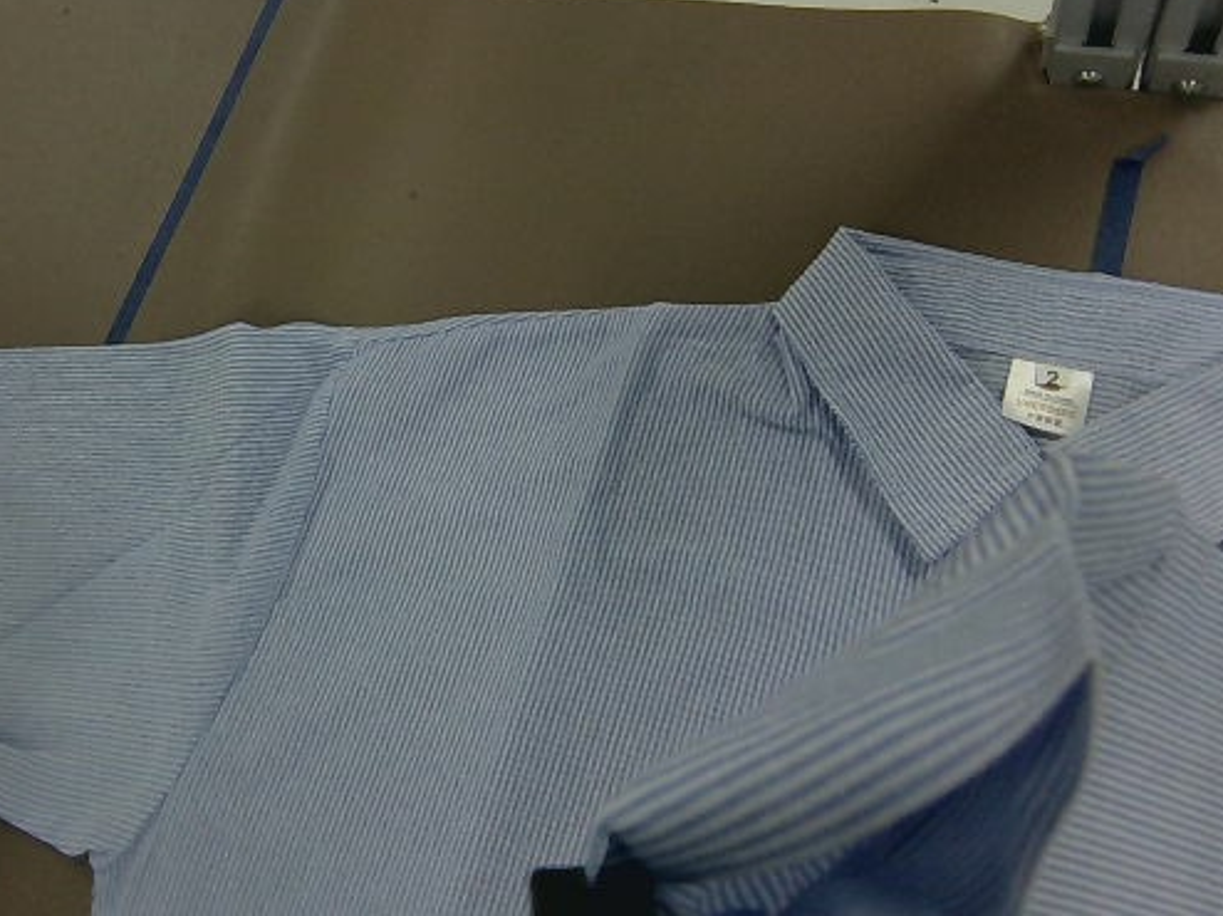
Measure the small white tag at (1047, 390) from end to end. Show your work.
True size: about 2.5 cm
Endpoints: (1040, 432), (1053, 364)
Apparent size = sqrt((1053 - 1040)^2 + (432 - 364)^2) = 69 px
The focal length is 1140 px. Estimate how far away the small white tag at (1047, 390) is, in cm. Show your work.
Distance from the camera = focal length * true size / apparent size = 1140 * 2.5 / 69 = 41.3 cm
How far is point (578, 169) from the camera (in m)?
0.50
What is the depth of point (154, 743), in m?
0.44
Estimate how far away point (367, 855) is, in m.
0.39
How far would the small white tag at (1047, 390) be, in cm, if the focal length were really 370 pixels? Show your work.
Distance from the camera = focal length * true size / apparent size = 370 * 2.5 / 69 = 13.4 cm
